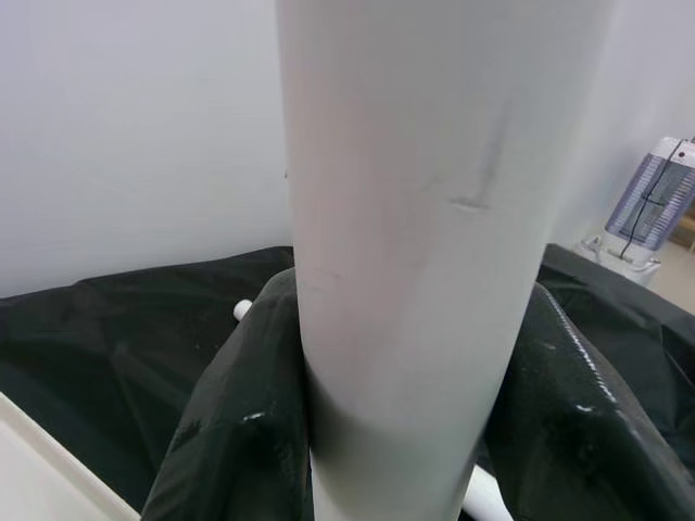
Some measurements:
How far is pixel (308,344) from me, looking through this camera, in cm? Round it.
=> 6
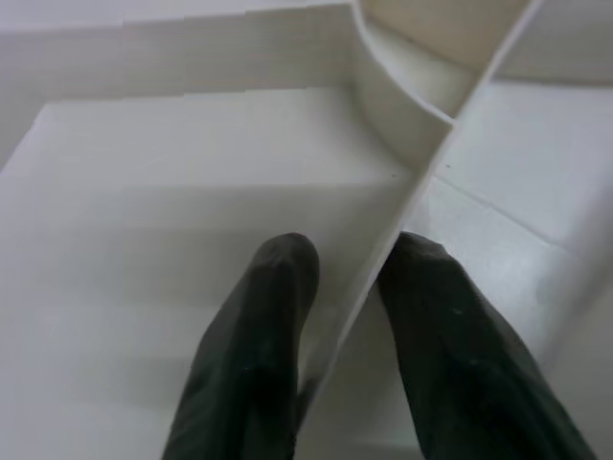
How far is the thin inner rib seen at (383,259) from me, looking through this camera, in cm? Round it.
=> 8
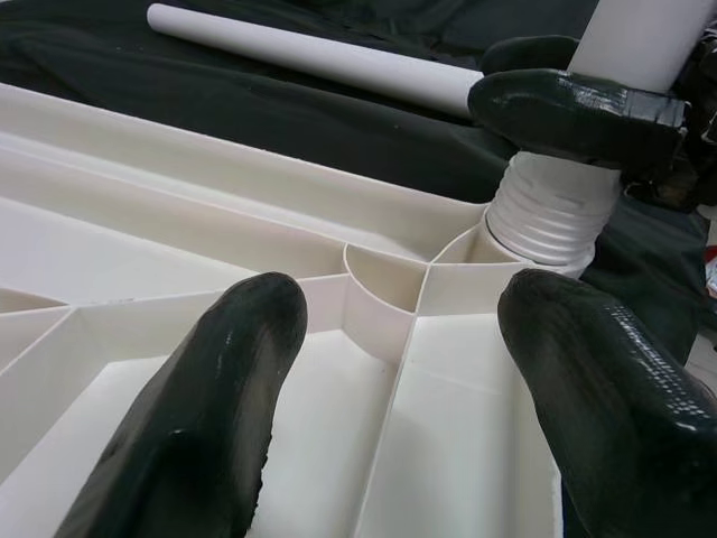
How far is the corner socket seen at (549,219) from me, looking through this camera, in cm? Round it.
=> 19
